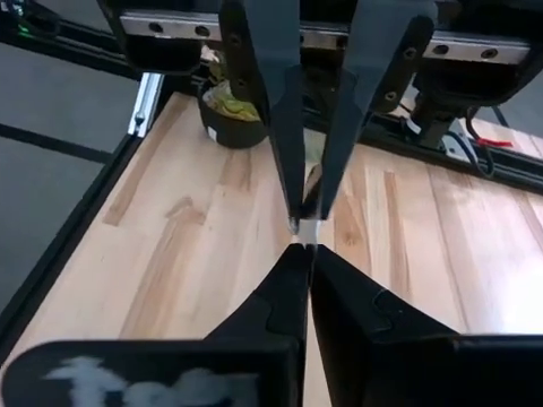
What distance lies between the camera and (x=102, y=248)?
1.055ft

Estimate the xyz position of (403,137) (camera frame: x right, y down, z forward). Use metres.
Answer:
(0.190, -0.095, 0.528)

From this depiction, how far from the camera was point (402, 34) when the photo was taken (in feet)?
0.369

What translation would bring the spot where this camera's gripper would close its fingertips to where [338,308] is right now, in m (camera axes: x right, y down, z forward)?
(0.001, 0.003, -0.035)

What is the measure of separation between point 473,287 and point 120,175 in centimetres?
39.2

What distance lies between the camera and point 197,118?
0.472m

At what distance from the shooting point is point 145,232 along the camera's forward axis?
13.51 inches

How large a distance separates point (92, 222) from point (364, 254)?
0.268m

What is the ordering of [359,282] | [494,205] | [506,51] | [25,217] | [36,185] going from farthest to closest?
[36,185]
[25,217]
[494,205]
[506,51]
[359,282]

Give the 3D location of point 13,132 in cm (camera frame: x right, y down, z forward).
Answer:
(-102.3, -28.0, 147.0)

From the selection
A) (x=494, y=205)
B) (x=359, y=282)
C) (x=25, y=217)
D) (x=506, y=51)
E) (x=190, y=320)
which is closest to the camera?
(x=359, y=282)

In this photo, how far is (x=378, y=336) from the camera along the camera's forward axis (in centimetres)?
5.8

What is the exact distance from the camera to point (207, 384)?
3.7 cm

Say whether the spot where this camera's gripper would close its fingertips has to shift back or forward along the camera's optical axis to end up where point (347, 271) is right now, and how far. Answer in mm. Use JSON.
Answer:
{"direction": "back", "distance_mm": 24}

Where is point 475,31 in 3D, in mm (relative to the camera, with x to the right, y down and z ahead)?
(83, -70, 146)

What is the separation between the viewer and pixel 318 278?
0.089m

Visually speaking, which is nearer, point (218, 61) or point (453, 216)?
point (218, 61)

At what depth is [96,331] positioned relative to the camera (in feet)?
0.904

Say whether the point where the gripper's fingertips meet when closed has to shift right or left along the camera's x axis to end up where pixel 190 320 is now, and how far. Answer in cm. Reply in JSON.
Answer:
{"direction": "left", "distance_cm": 7.8}

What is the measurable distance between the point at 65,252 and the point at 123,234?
0.159 feet

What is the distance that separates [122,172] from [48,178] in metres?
1.184

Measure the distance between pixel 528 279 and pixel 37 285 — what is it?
0.501m

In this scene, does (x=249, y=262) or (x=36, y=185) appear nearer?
(x=249, y=262)

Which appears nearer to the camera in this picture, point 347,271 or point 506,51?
point 347,271

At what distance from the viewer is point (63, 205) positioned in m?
1.302

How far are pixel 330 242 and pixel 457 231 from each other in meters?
0.177

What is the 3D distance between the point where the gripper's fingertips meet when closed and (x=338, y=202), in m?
0.330
